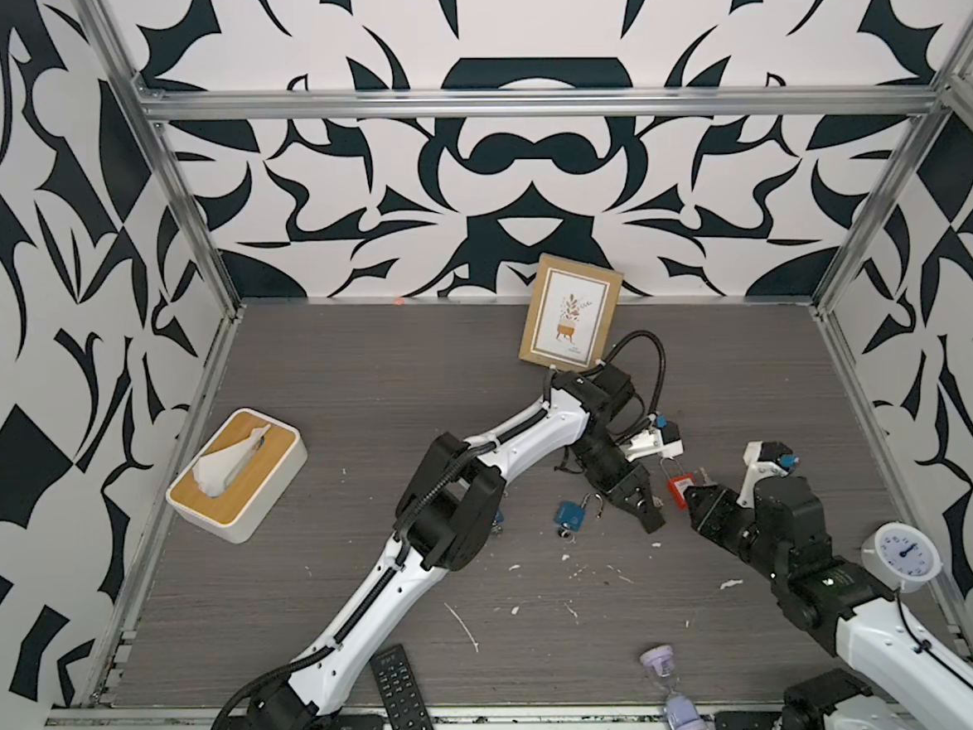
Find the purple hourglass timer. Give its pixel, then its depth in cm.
(684, 725), 74.7 cm
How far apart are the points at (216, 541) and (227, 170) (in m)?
0.60
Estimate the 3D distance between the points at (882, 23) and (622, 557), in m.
0.84
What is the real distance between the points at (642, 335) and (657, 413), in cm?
11.8
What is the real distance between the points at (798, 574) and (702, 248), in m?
0.71
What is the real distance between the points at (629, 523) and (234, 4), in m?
0.92
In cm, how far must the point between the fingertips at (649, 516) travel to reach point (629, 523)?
3.1
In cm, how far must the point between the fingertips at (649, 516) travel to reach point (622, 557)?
7.4
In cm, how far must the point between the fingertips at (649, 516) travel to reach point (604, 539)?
7.5
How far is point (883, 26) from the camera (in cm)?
88.3
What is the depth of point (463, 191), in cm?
110.2
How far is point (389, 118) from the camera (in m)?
0.99
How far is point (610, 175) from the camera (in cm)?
107.8
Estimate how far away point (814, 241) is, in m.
1.18
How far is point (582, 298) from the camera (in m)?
1.08
